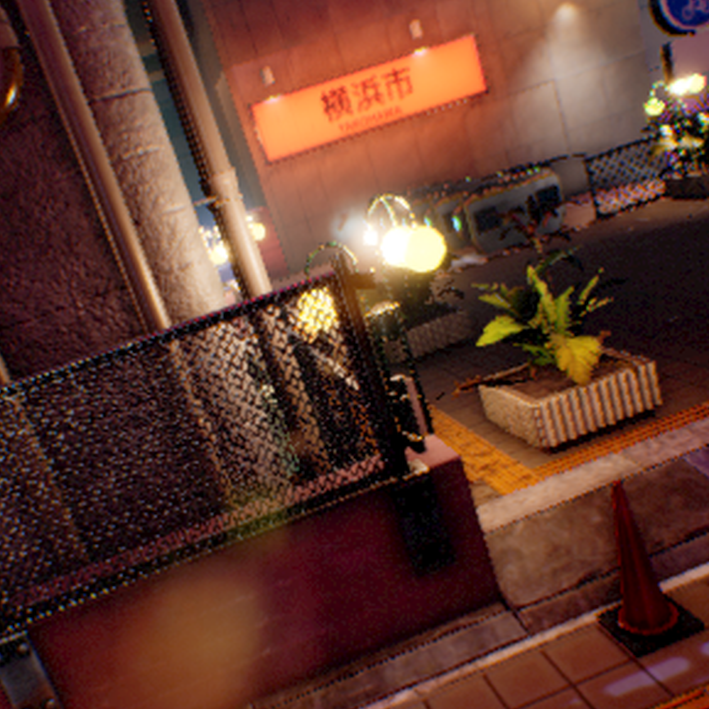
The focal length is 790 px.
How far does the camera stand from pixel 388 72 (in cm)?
2254

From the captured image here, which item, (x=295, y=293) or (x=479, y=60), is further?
(x=479, y=60)

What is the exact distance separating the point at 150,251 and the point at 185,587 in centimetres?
233

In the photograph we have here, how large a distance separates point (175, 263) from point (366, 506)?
7.31 feet

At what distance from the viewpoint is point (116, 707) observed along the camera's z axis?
4235 mm

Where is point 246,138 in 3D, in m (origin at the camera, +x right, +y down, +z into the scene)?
(-3.06, -5.93, 22.05)

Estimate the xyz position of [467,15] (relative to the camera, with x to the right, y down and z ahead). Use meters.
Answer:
(3.12, -9.50, 23.02)

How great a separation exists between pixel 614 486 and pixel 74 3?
435cm

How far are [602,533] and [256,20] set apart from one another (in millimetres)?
19961

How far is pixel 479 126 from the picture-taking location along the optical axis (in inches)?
930

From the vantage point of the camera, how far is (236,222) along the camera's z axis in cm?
588

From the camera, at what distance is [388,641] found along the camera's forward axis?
458 centimetres

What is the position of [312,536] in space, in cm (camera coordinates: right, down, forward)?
(-24, 103, 435)

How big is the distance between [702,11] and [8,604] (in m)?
6.41

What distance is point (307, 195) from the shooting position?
22.7 metres

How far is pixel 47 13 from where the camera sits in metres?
4.69

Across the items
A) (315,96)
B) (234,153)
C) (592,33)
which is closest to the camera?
(315,96)

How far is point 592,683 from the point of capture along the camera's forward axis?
3.89 meters

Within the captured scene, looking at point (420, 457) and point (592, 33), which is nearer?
point (420, 457)

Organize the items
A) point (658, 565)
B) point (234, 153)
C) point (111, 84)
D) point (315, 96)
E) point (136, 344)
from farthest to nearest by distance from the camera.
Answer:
point (234, 153), point (315, 96), point (111, 84), point (658, 565), point (136, 344)

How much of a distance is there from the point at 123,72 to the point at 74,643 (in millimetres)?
3583

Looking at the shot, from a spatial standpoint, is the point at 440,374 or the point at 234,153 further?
the point at 234,153

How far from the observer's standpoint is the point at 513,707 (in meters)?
3.87
